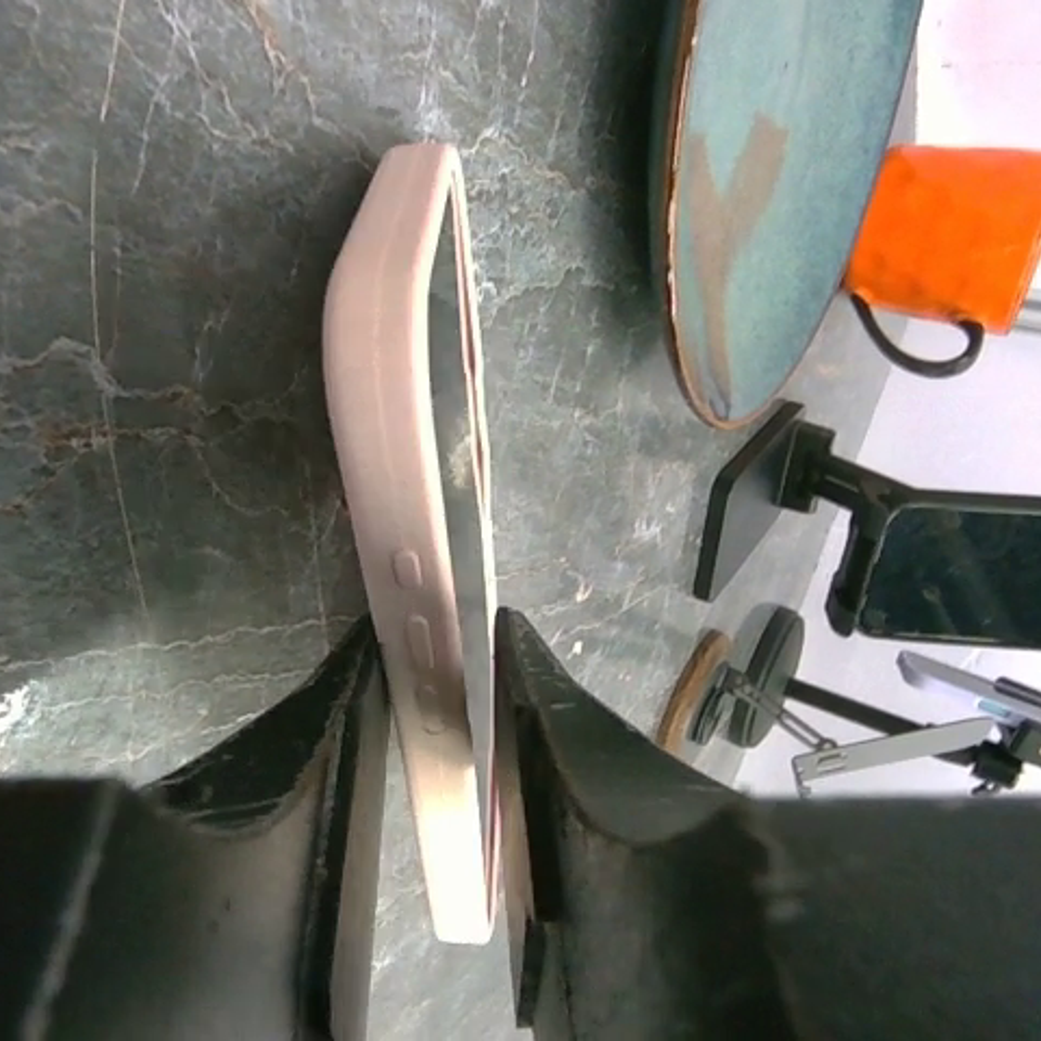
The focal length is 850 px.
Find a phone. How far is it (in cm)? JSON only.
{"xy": [421, 413], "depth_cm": 10.7}
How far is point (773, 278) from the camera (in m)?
0.309
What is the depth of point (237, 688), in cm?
15.9
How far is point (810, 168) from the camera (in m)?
0.309
